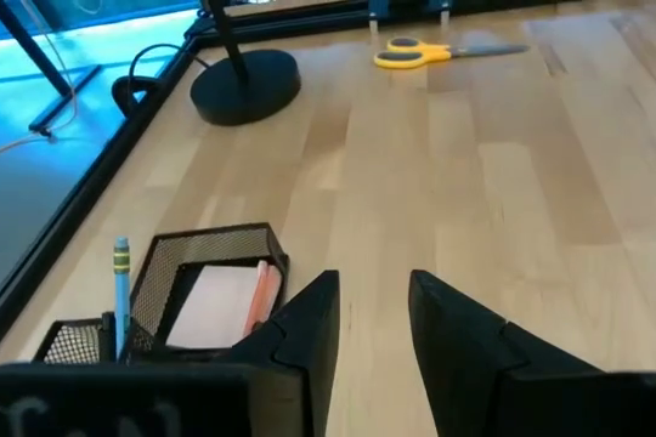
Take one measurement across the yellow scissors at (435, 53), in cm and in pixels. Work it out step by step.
True size ≈ 17.3 cm
Opposite edges: (377, 53), (508, 53)
Apparent size = 508 - 377 = 131 px
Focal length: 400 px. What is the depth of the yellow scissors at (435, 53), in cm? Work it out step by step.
Distance = focal length * true size / apparent size = 400 * 17.3 / 131 = 52.8 cm
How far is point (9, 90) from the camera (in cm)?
283.7
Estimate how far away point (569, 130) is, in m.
0.393
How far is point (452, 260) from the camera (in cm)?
32.1
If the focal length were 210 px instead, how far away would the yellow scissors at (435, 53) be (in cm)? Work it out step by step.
Distance = focal length * true size / apparent size = 210 * 17.3 / 131 = 27.7 cm
